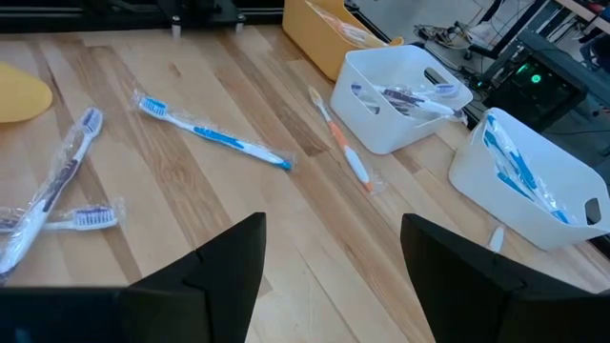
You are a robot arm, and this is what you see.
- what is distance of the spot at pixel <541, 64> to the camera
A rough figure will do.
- About 243 centimeters.
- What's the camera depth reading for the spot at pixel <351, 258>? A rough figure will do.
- About 33 centimeters.
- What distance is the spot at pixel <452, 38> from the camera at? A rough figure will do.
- About 335 centimeters.
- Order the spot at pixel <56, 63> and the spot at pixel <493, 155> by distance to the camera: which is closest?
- The spot at pixel <56, 63>.
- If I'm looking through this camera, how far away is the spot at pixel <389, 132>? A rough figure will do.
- About 41 centimeters.
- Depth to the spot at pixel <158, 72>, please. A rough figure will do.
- About 40 centimeters.
